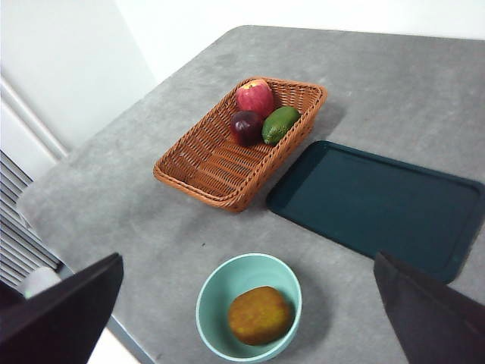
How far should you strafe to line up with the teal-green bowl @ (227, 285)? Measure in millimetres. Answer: left by 26 mm
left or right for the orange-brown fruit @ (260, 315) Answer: right
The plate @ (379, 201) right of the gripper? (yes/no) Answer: yes
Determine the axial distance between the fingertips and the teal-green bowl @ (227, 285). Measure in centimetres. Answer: 24.3 cm
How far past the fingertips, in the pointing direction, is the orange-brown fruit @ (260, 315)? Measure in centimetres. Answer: 19.3 cm
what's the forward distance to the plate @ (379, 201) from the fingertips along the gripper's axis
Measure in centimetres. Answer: 32.9 cm
